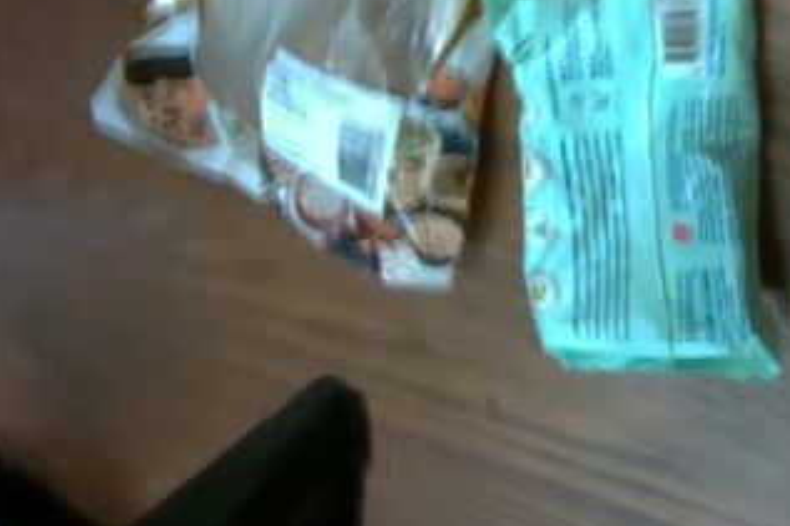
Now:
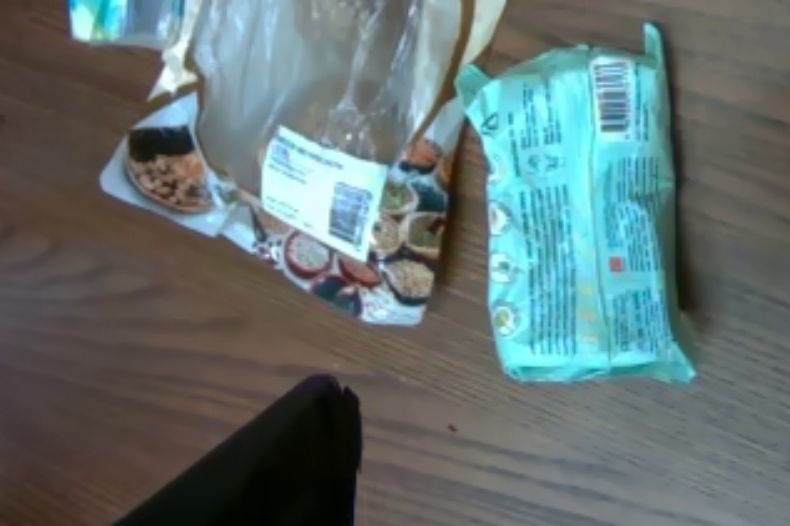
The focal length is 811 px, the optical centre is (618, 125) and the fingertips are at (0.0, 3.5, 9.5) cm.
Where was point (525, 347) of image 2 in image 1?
[566, 327]
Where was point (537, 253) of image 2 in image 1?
[581, 212]
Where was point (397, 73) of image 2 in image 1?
out of view
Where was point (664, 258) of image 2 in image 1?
[742, 228]
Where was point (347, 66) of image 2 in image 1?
out of view
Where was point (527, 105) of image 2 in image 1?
[569, 26]
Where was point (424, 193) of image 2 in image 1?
[448, 132]
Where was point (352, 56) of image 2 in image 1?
out of view
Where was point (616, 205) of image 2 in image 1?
[682, 158]
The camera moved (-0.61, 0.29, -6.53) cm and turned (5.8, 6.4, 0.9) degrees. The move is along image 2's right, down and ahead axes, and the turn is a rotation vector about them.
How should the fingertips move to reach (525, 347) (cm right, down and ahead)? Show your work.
Match in image 1: (566, 327)
Lens distortion: small
With the camera's turn undone = (566, 327) rotated by (-5.8, -6.4, -0.9) degrees = (475, 422)
Disparity in y = 422 - 347 = 75 px
Pixels from centre = 422 - 125 = 297 px
Depth = (focal length × move down - pixels from centre × move ahead) / disparity = (811 × 0.29 - 297 × (-6.53)) / 75 = (235.19 - (-1939.41)) / 75 = 2174.6 / 75 = 29.0 cm
Right of the camera = (x - centre x) × depth / focal length = (525 - 618) × 29.0 / 811 = -3.3 cm
Down from the camera = (y - centre y) × depth / focal length = (347 - 125) × 29.0 / 811 = 7.9 cm
Offset = (right, down, depth) - fingertips = (-3.3, 7.9, 29.0) - (0.0, 3.5, 9.5) = (-3.3, 4.4, 19.5) cm
Between the fingers? no
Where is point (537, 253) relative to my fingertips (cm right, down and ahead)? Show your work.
Match in image 1: (581, 212)
Lens distortion: small
With the camera's turn undone = (581, 212) rotated by (-5.8, -6.4, -0.9) degrees = (490, 299)
Disparity in x = 490 - 537 = -47 px
Pixels from centre = 490 - 618 = -128 px
Depth = (focal length × move right - pixels from centre × move ahead) / disparity = (811 × (-0.61) - (-128) × (-6.53)) / (-47) = (-494.71 - 835.84) / (-47) = -1330.55 / (-47) = 28.3 cm
Right of the camera = (x - centre x) × depth / focal length = (537 - 618) × 28.3 / 811 = -2.8 cm
Down from the camera = (y - centre y) × depth / focal length = (253 - 125) × 28.3 / 811 = 4.5 cm
Offset = (right, down, depth) - fingertips = (-2.8, 4.5, 28.3) - (0.0, 3.5, 9.5) = (-2.8, 1.0, 18.8) cm
Between the fingers? no
